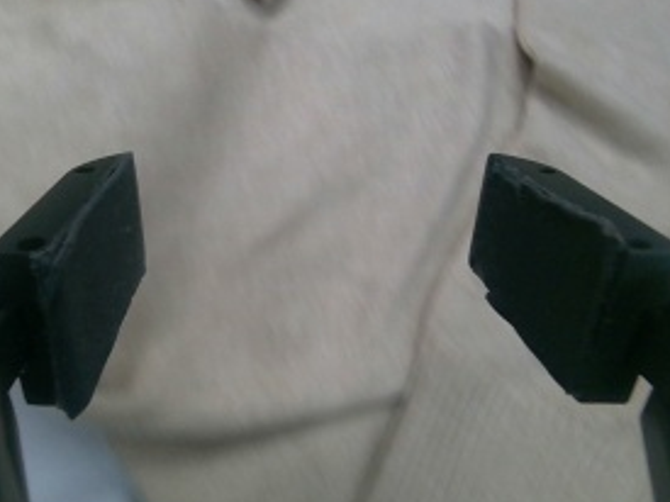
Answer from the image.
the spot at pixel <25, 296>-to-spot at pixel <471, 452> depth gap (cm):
11.3
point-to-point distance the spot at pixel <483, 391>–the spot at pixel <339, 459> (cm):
5.7
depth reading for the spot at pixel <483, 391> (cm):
19.4
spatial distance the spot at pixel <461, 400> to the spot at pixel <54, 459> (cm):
13.6
